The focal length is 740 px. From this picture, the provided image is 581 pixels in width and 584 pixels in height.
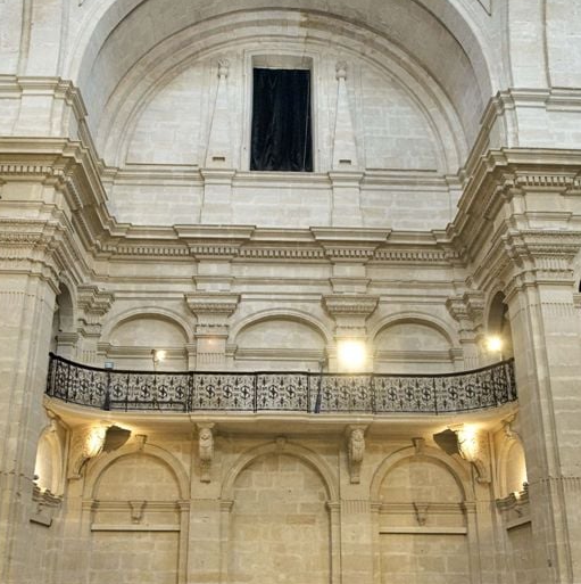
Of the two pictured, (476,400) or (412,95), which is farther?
(412,95)

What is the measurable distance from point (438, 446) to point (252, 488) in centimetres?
389

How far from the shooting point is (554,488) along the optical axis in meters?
11.8

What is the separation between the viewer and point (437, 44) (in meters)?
17.6

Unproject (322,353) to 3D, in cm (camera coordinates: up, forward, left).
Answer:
(-134, 1605, -69)

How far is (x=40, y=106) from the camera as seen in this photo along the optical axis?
14.4m

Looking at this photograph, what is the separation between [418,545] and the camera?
1462cm

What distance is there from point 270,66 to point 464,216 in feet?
22.6

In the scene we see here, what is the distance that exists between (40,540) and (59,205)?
6119 mm

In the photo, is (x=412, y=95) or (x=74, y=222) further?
(x=412, y=95)

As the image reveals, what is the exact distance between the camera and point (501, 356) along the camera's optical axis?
15617mm

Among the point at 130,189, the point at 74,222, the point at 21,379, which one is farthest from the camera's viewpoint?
the point at 130,189

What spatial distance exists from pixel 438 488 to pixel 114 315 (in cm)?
780

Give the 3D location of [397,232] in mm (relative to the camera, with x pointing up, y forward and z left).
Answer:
(1305, 16629, -2376)

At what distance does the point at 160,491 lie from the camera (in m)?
14.8

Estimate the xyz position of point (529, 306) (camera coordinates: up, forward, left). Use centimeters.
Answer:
(-27, 1303, -418)

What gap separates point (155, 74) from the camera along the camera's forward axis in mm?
18558

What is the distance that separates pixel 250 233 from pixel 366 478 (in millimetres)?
5803

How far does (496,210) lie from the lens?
565 inches

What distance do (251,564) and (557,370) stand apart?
691cm

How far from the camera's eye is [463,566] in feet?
47.4

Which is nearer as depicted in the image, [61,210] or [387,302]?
[61,210]

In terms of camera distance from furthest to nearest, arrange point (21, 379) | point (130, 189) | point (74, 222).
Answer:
point (130, 189) → point (74, 222) → point (21, 379)
